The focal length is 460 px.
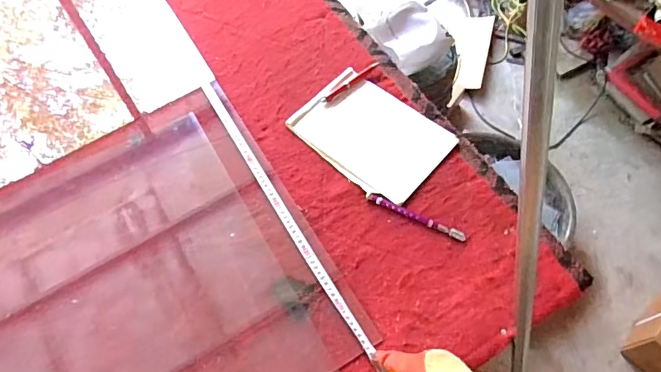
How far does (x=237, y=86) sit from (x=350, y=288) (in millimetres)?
464

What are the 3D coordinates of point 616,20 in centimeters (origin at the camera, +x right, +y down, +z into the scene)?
(127.9, -73.7, 205.9)

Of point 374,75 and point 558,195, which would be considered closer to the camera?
point 374,75

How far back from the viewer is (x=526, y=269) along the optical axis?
515 mm

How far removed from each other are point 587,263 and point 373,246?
127.9 centimetres

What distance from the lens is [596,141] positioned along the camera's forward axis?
1.90 m

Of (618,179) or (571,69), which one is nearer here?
(618,179)

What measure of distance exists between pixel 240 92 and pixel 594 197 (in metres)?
1.54

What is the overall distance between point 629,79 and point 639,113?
15.7 cm

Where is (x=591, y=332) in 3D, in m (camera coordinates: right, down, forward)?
(0.850, 0.478, 1.503)

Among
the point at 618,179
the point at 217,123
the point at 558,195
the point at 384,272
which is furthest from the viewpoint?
the point at 618,179

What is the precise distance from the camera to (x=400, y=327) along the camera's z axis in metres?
0.66

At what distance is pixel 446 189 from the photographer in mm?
779

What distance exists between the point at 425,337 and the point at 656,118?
6.075 feet

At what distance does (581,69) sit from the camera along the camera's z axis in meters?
2.12

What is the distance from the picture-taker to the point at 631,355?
1.46m

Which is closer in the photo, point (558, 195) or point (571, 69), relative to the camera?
point (558, 195)

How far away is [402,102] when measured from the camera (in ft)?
2.86

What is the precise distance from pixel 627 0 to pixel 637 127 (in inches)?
21.69

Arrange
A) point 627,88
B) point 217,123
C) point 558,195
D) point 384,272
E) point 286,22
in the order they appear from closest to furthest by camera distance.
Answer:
point 384,272, point 217,123, point 286,22, point 558,195, point 627,88

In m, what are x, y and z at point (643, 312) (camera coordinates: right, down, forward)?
(1.055, 0.426, 1.555)

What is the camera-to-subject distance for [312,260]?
0.71 m

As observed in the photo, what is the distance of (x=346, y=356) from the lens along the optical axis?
64.0cm
